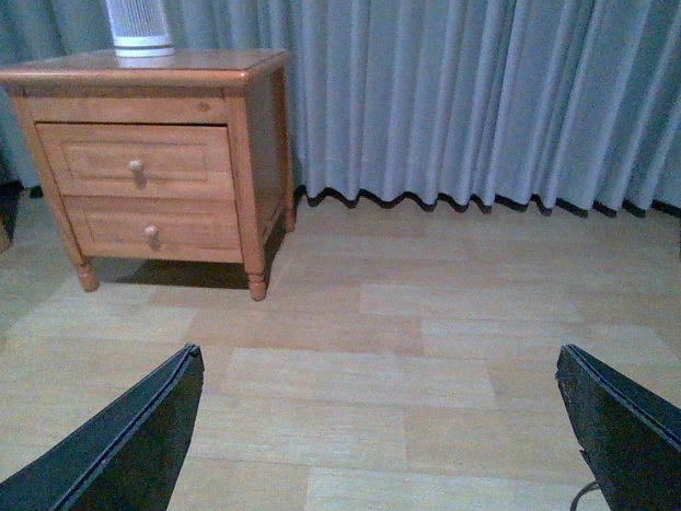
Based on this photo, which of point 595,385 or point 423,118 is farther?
point 423,118

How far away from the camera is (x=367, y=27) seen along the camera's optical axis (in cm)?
113.8

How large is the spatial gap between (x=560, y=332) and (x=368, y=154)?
28.79 inches

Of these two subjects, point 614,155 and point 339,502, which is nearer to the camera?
point 339,502

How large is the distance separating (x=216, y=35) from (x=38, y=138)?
1.643ft

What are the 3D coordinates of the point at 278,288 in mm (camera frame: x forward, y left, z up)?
(1069, 151, -81)

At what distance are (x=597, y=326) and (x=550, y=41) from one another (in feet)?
2.39

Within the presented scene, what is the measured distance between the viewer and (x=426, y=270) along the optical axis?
1.15 m

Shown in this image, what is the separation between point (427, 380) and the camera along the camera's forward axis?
81.1 cm

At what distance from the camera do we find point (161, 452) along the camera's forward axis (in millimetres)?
81

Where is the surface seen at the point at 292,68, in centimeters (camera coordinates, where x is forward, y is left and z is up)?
(117.5, 12.8, 50.3)

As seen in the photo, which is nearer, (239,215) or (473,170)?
(239,215)

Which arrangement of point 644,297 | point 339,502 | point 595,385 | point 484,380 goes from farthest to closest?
point 644,297
point 484,380
point 339,502
point 595,385

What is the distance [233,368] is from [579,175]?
1128mm

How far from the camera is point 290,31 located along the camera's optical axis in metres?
1.13

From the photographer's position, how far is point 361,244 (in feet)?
4.12

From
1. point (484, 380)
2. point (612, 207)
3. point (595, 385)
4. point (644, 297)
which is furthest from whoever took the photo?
point (612, 207)

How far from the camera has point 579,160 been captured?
1280 millimetres

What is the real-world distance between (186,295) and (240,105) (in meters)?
0.48

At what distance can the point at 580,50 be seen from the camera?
44.44 inches

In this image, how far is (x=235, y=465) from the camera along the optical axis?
0.65 m

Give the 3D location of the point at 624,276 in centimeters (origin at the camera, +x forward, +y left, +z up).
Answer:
(113.0, -74.5, -5.5)

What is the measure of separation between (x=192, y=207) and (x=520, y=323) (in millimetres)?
746
